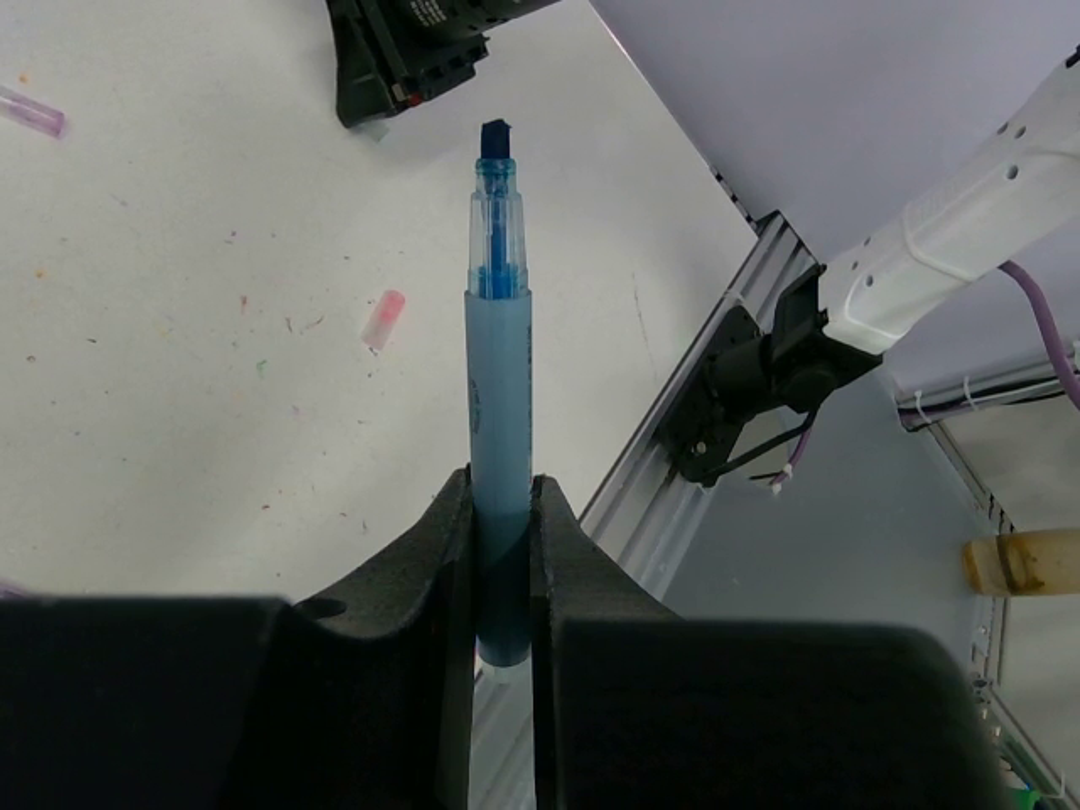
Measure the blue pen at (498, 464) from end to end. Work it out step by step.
Physical size ≈ 9.4 cm
Endpoints: (498, 120), (498, 665)
Size in the image = 665 - 120 = 545 px
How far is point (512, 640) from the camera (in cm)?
12.2
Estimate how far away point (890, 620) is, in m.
0.675
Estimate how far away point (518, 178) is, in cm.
53.4
